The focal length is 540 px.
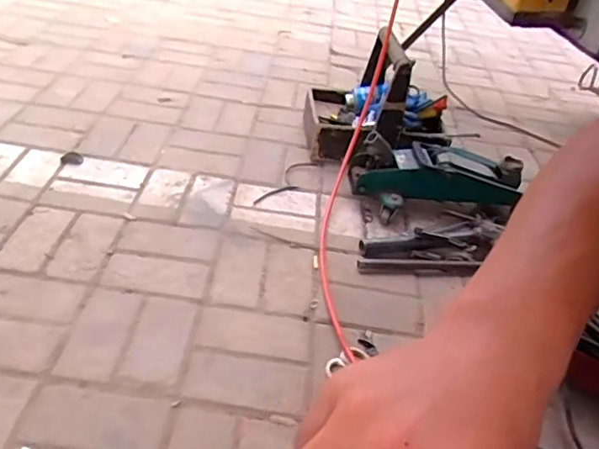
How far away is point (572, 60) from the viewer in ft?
6.088

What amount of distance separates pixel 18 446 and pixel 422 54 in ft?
5.542

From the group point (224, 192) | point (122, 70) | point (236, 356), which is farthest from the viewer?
point (122, 70)

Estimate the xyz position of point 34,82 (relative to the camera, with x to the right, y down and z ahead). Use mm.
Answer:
(-714, -383, 1417)

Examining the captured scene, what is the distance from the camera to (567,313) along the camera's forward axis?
0.837 ft

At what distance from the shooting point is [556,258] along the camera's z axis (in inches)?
10.77

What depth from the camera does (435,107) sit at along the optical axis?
1320 mm

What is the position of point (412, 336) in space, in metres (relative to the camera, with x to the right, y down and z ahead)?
(0.199, 0.199, 0.961)

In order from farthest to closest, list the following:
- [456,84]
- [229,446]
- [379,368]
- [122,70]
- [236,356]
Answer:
1. [456,84]
2. [122,70]
3. [236,356]
4. [229,446]
5. [379,368]

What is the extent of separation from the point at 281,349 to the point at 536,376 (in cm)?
67.9

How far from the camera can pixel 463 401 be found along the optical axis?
213 mm

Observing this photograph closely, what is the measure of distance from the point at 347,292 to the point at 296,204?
10.47 inches

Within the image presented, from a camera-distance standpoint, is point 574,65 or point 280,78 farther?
point 574,65

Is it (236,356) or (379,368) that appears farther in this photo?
(236,356)

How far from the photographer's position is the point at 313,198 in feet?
3.943

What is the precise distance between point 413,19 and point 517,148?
0.947 m

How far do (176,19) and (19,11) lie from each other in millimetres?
496

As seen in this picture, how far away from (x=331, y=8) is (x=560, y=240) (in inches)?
77.75

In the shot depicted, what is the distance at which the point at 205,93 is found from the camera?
4.853ft

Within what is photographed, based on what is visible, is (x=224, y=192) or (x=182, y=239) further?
(x=224, y=192)

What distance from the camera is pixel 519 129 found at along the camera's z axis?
1563 mm

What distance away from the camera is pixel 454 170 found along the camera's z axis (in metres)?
1.146

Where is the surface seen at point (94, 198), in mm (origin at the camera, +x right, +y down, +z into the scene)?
(-431, -54, 1109)
